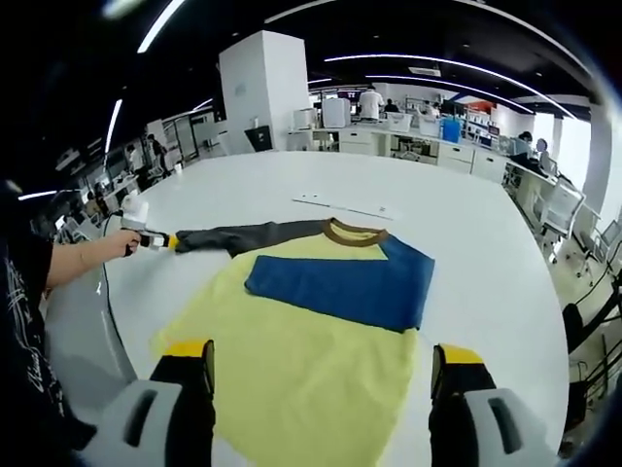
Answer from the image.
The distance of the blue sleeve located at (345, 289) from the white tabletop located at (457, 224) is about 35 centimetres.
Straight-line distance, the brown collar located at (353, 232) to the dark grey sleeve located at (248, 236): 23 centimetres.
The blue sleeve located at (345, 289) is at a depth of 31 centimetres.
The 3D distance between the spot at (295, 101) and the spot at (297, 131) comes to 75 centimetres.
